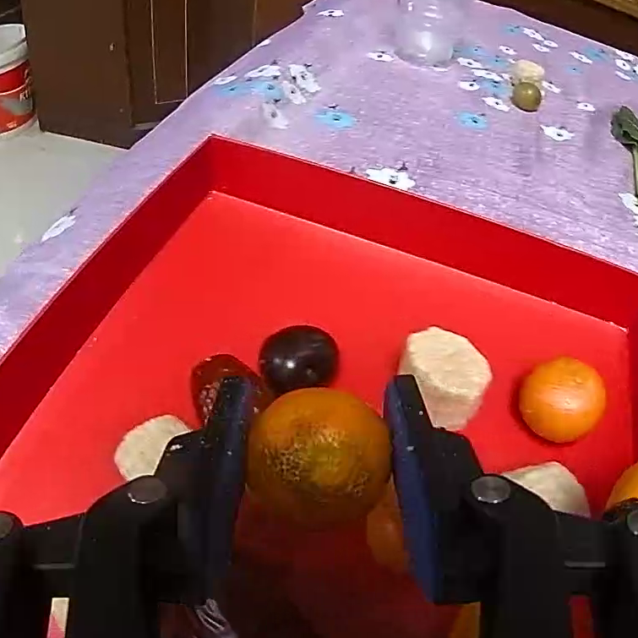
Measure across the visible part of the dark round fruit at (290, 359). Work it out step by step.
Real span ≈ 2.8 cm
Opposite edges: (259, 365), (337, 350)
Span in the image = √((337 - 259)² + (365 - 350)²) = 79 px
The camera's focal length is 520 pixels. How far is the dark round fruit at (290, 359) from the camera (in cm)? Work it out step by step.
Depth = focal length × real span / span in the image = 520 × 2.8 / 79 = 18.4 cm
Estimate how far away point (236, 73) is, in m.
0.368
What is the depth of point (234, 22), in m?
1.345
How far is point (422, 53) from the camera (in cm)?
42.5
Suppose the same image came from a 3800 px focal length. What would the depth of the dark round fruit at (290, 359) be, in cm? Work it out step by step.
Depth = focal length × real span / span in the image = 3800 × 2.8 / 79 = 134.7 cm
